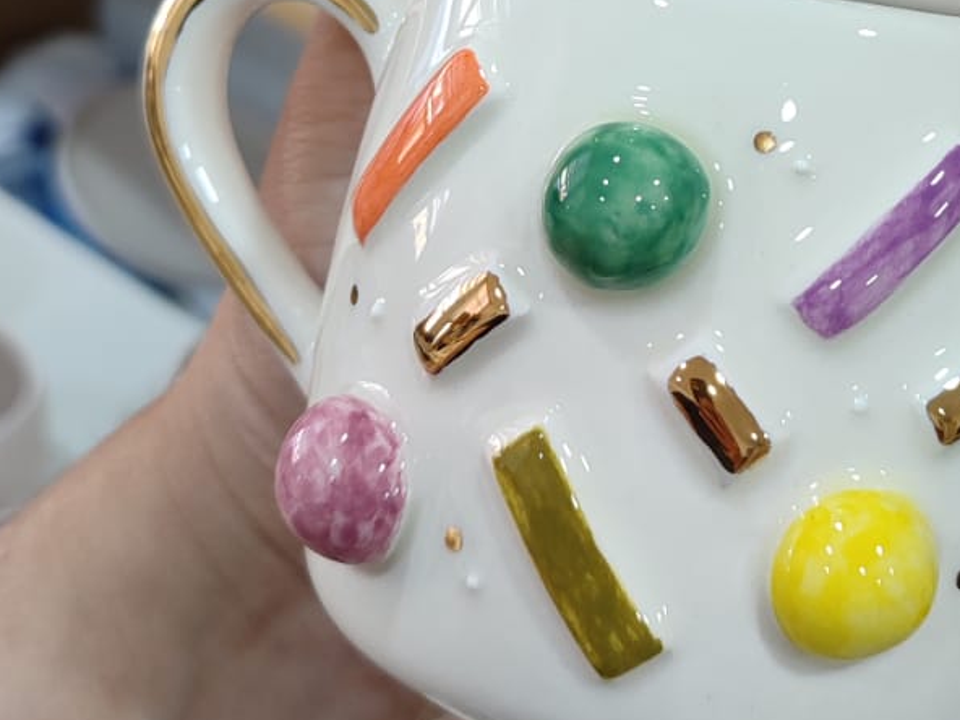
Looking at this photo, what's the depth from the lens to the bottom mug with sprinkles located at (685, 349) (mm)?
295 millimetres
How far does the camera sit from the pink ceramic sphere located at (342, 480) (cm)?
30.3 centimetres
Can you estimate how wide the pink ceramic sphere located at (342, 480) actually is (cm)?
1.9 centimetres
